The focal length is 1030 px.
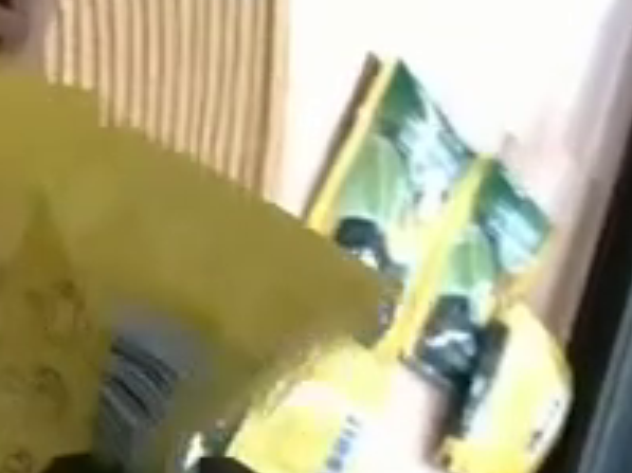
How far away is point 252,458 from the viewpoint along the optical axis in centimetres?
28.6

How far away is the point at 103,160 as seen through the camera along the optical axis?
4.20 inches

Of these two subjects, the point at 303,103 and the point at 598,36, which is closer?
the point at 303,103

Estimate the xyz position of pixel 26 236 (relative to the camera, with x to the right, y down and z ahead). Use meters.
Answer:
(-0.030, 0.000, 0.106)

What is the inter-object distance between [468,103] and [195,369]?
27.8 cm

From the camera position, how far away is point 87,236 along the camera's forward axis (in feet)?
0.337

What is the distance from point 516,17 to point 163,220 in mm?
296

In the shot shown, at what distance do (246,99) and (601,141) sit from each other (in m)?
0.217

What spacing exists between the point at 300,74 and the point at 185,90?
0.146 ft

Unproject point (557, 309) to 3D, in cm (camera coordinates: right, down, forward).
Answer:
(9.1, 3.0, 43.7)

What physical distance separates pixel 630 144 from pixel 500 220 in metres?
0.112

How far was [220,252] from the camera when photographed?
0.100 metres

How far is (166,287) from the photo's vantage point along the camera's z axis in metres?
0.099

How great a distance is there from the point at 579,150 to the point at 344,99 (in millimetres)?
156

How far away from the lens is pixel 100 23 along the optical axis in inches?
9.02

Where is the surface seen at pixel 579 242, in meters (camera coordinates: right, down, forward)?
(0.100, 0.004, 0.447)

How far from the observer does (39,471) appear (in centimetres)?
10.4

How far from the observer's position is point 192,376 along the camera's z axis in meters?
0.095

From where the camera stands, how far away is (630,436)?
2.873m
